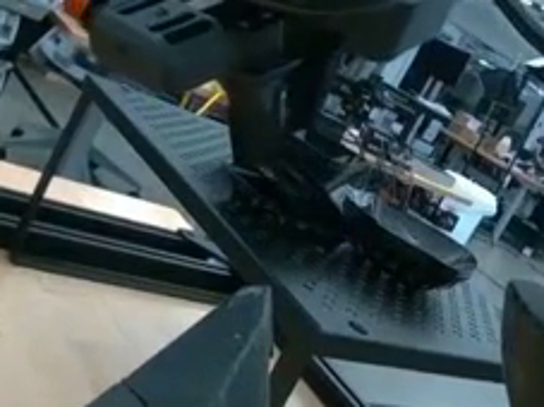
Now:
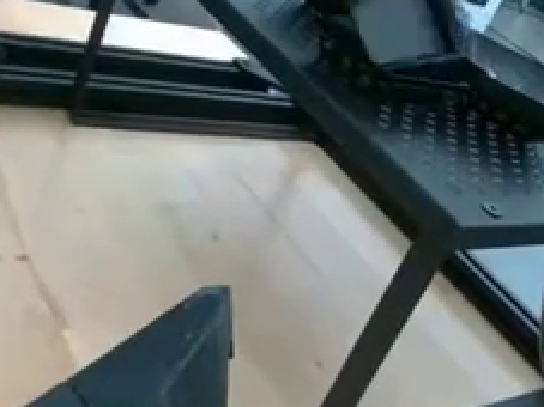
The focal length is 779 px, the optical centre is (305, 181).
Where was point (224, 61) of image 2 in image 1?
[168, 229]
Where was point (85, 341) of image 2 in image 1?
out of view
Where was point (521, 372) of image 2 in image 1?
out of view
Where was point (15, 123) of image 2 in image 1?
out of view
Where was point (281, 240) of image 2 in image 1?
hidden
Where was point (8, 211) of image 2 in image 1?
out of view
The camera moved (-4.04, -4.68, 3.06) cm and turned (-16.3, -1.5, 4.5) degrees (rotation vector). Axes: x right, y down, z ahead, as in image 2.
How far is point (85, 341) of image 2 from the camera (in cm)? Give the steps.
Same point in image 1: out of view, so can't triangulate
Estimated depth ≈ 37.5 cm
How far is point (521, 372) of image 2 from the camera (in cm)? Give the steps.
Same point in image 1: out of view, so can't triangulate
Estimated depth ≈ 51.2 cm
